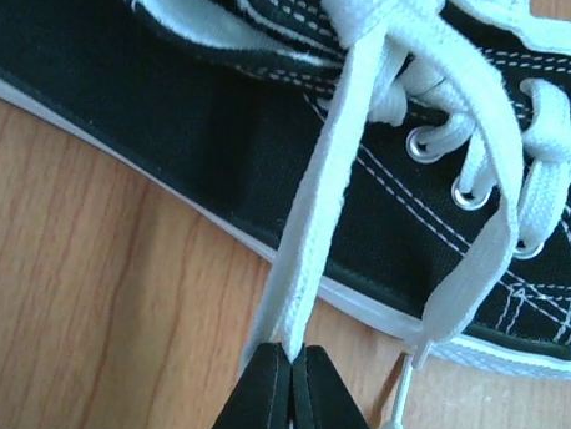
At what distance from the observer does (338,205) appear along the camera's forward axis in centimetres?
8.5

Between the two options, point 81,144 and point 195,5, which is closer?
point 195,5

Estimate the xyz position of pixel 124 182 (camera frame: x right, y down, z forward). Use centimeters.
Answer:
(-4.4, -0.9, 13.2)

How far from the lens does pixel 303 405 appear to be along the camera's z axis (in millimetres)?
73

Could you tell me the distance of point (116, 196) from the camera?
0.431 ft

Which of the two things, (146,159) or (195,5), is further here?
(146,159)

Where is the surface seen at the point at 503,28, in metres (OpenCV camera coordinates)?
(0.053, -0.045, 0.116)

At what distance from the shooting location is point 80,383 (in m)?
0.126

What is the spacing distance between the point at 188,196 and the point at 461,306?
66 millimetres

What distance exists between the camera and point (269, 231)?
112 mm

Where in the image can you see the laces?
(333, 177)

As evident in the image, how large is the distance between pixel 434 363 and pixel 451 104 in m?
0.079

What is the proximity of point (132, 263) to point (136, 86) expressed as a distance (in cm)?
5.0

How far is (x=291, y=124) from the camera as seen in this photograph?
108mm

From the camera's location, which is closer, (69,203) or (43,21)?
(43,21)

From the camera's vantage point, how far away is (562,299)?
0.377 feet

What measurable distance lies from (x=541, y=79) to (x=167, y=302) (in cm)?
11.0

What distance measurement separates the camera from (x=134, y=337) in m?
0.129
